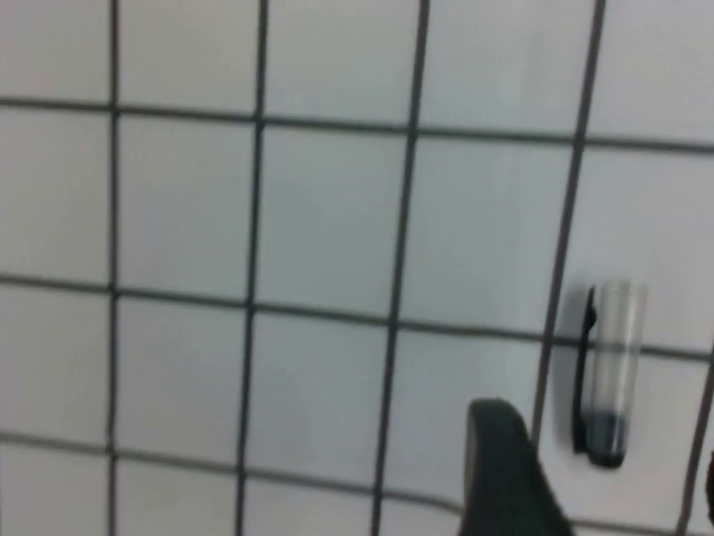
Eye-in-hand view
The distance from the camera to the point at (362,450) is 8.9 inches.
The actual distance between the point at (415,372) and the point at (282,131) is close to 3.4 inches.
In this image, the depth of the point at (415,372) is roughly 8.5 inches.
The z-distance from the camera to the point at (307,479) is 9.1 inches.
